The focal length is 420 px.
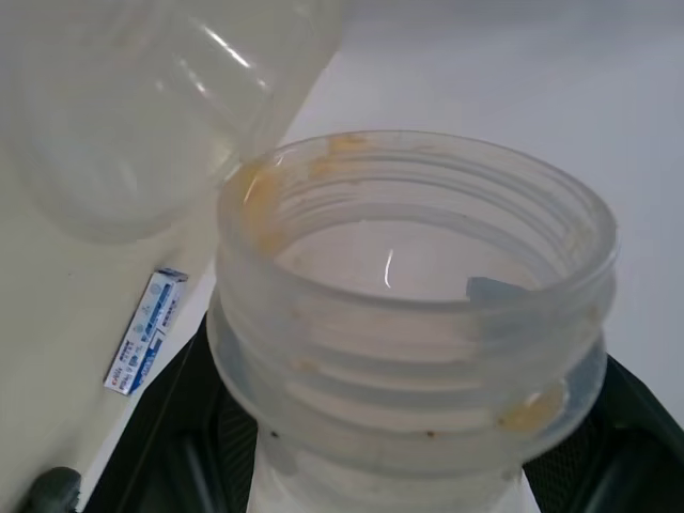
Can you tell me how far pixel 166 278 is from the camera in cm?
50.6

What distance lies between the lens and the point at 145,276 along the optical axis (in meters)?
0.493

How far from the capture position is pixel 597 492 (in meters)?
0.064

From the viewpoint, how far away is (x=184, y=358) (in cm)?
6.8

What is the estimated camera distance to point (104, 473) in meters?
0.059

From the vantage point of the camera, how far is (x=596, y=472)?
2.54 inches

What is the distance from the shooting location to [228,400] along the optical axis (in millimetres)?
64

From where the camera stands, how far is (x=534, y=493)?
72 millimetres

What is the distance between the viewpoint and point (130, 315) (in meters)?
0.505
